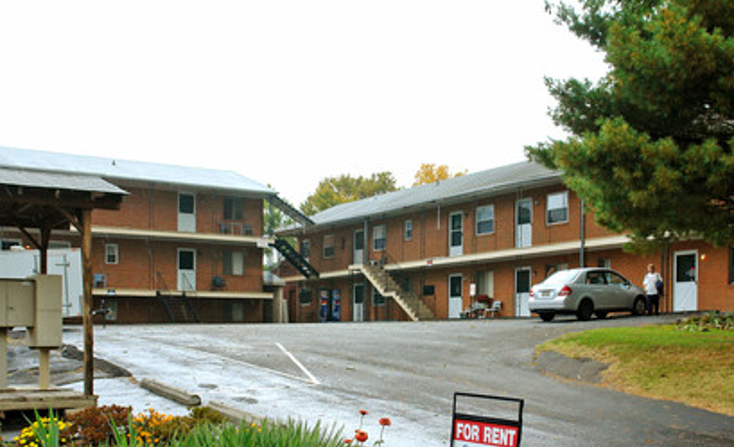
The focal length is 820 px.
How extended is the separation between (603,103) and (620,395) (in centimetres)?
562

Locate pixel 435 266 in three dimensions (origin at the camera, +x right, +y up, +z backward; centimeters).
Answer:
(355, -225, -4263)

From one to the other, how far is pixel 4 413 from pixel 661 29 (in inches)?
433

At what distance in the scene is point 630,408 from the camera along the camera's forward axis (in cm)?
1184

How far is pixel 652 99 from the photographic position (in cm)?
1405

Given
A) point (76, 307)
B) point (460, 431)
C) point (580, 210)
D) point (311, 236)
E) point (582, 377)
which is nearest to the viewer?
point (460, 431)

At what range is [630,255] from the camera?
32830 mm

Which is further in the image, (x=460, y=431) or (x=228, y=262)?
(x=228, y=262)

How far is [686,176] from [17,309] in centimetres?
1022

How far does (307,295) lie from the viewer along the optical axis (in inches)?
2140

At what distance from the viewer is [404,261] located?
4473 cm

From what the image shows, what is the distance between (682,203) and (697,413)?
3.88 meters

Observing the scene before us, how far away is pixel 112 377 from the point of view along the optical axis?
14.0 metres

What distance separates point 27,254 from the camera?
27.3 metres

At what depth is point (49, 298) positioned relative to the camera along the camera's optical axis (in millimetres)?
10763

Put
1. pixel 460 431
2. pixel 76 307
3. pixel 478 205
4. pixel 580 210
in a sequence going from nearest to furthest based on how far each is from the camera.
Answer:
pixel 460 431 < pixel 76 307 < pixel 580 210 < pixel 478 205

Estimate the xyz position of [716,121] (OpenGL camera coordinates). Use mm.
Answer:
(6294, 1837, -14723)

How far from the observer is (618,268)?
3379 centimetres

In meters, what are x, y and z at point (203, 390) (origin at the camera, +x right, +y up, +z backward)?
(-2.52, -2.58, -12.62)

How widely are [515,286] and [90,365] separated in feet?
96.8

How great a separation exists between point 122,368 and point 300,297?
132 ft

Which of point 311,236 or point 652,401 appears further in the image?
point 311,236

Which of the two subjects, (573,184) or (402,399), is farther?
(573,184)
